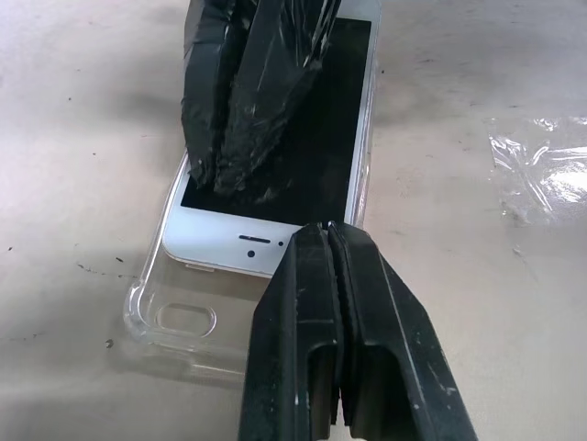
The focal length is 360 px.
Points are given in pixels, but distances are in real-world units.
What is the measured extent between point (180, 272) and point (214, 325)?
19 mm

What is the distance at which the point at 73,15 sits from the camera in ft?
0.52

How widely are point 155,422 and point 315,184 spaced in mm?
77

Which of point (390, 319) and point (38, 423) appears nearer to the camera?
point (390, 319)

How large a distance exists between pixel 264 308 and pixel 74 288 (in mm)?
67

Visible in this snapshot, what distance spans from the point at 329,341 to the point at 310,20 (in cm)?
7.3

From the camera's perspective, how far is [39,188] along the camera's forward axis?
11.6 cm

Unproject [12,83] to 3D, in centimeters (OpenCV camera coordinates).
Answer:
(-11.0, -5.4, 14.0)

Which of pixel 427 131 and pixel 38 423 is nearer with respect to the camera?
pixel 38 423

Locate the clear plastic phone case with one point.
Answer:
[184,322]

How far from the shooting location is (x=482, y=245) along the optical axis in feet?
0.34

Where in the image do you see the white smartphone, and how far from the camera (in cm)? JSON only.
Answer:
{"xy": [229, 246], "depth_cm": 10.0}

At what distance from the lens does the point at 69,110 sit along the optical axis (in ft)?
0.43

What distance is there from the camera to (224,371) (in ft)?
0.29

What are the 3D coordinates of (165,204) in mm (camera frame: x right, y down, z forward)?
(-40, -5, 112)

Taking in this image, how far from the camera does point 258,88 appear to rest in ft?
0.28

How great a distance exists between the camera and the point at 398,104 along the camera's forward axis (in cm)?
13.1

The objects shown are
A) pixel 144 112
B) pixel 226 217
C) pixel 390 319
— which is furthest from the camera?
pixel 144 112

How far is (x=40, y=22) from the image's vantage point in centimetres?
15.8
